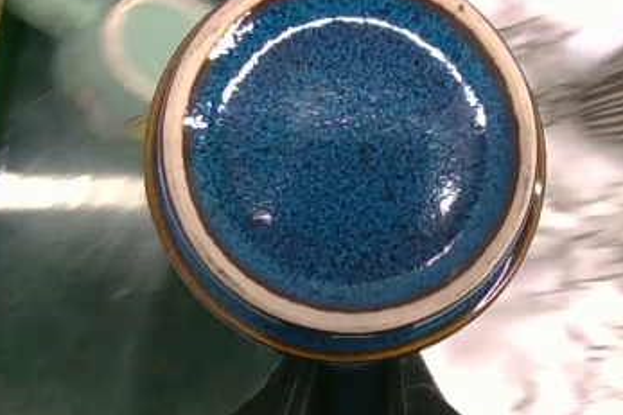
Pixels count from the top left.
Pushing the dark green tray at (72, 358) to the blue mug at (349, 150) moves it, in depth from the camera, closer
Relative to the dark green tray at (72, 358), the blue mug is on the right in the image.
In this shot, the vertical image direction of the blue mug with respect to the dark green tray at (72, 358) is up.
